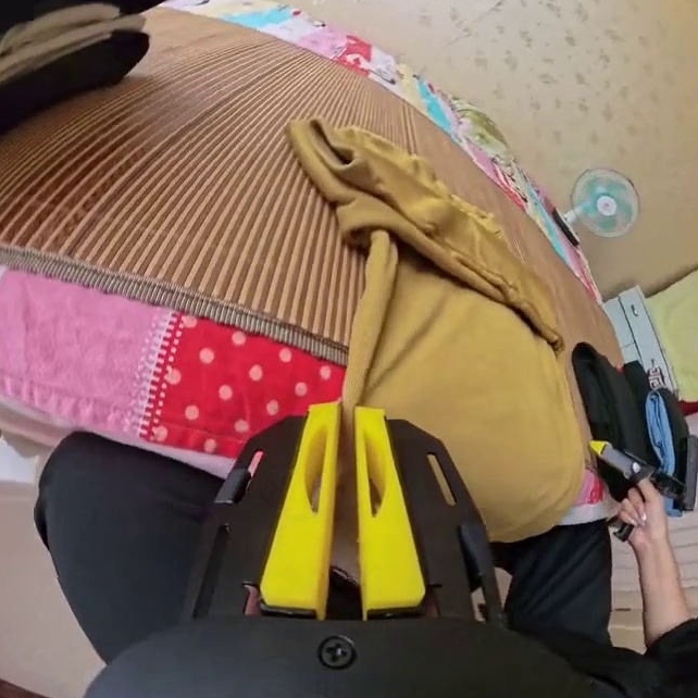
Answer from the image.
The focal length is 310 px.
pixel (189, 310) distance to camera - 7.8 inches
closer one (pixel (170, 503), pixel (601, 397)) - pixel (170, 503)
pixel (201, 233) camera distance - 9.0 inches
pixel (179, 269) camera range - 8.2 inches
estimated depth of pixel (107, 376) - 6.4 inches
depth at pixel (552, 236) - 48.6 inches
